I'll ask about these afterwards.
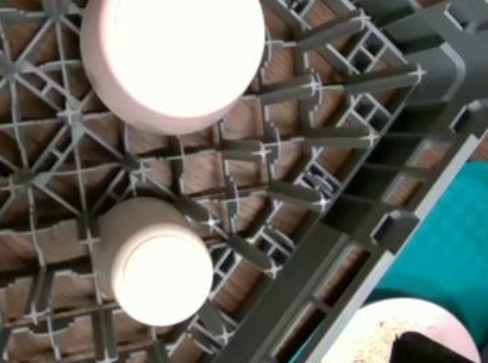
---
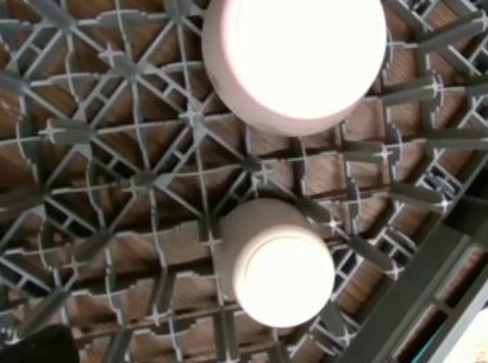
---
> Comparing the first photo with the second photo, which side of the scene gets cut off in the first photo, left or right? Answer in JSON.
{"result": "left"}
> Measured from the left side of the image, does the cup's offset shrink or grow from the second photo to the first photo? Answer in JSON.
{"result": "shrink"}
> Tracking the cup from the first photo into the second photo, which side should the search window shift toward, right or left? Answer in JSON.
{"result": "right"}
